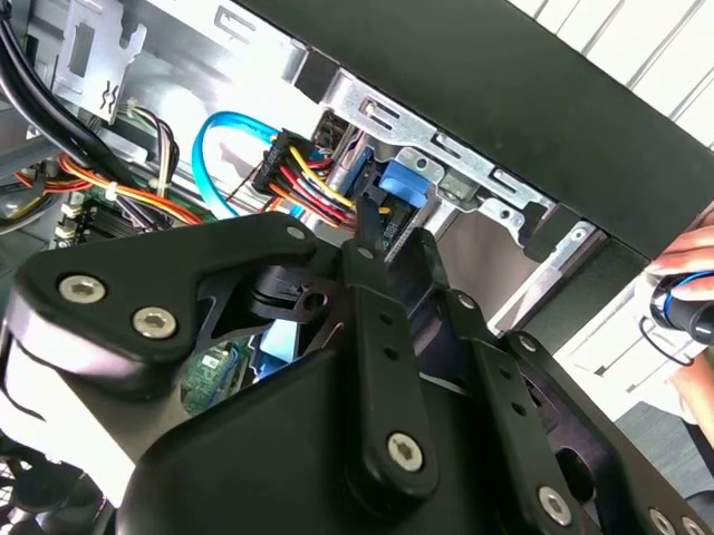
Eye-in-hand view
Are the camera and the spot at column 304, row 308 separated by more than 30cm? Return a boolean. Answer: false
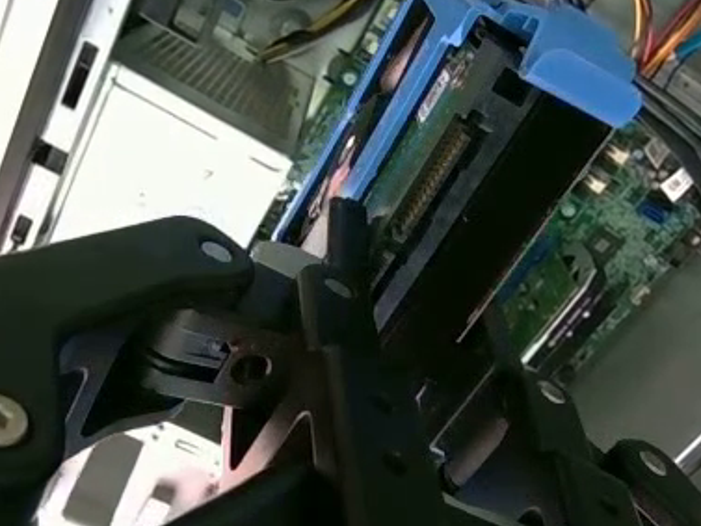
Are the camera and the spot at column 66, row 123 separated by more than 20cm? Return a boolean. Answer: true
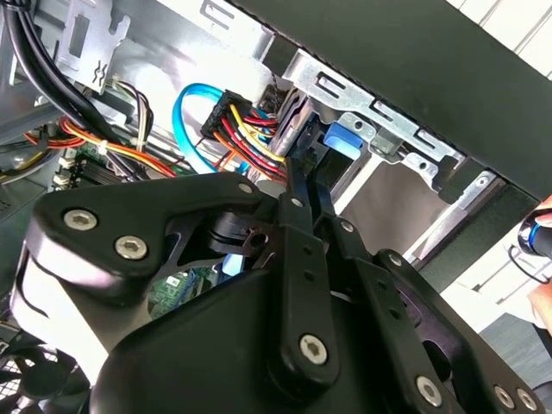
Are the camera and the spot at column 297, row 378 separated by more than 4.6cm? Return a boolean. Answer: true
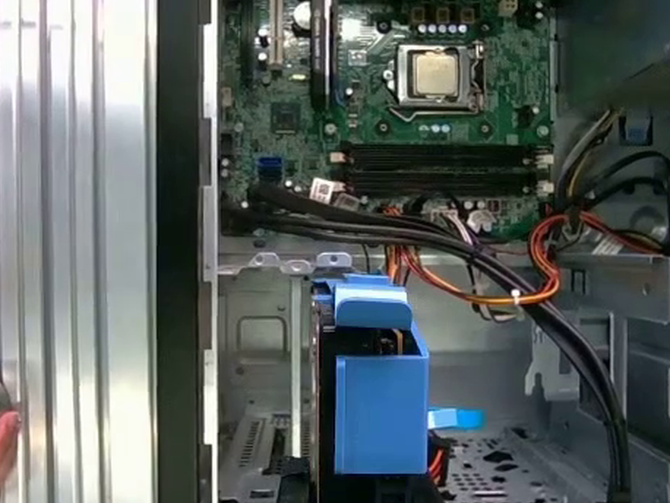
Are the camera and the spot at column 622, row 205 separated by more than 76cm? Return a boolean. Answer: false
